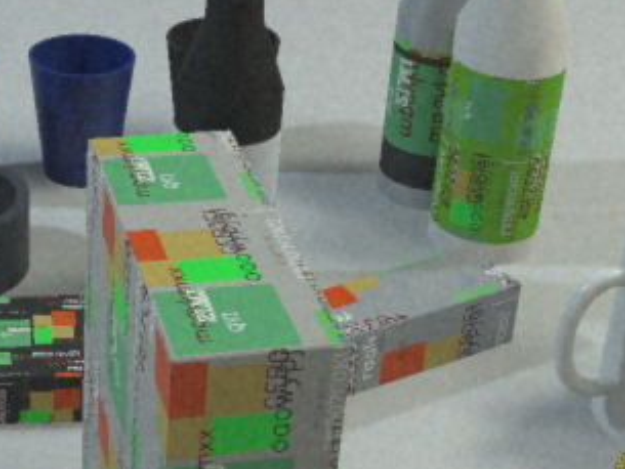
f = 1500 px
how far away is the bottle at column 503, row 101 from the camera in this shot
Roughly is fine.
89 cm
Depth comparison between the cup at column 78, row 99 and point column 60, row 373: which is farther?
The cup at column 78, row 99
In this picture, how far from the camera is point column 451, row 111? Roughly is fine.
92 cm
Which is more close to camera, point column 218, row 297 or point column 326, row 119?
Point column 218, row 297
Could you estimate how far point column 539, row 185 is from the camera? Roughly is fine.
94 cm
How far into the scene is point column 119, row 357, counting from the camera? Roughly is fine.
57 cm
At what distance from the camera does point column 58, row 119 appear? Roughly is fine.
96 cm
